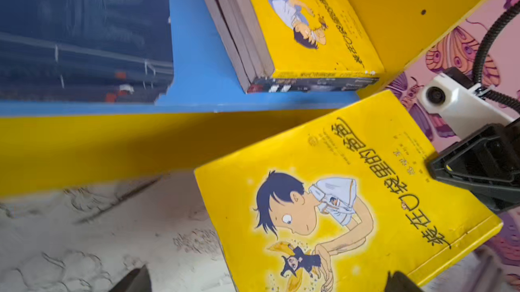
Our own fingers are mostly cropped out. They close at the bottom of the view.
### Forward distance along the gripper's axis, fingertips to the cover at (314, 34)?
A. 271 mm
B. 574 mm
A.

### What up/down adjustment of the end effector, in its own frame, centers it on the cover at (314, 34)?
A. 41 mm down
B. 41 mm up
B.

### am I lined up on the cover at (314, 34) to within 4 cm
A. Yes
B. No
B.

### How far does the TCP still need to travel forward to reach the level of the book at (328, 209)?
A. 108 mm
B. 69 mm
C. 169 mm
A.

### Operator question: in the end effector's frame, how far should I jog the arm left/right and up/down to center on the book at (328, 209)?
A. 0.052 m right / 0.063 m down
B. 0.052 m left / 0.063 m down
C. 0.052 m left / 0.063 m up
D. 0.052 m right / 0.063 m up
A.

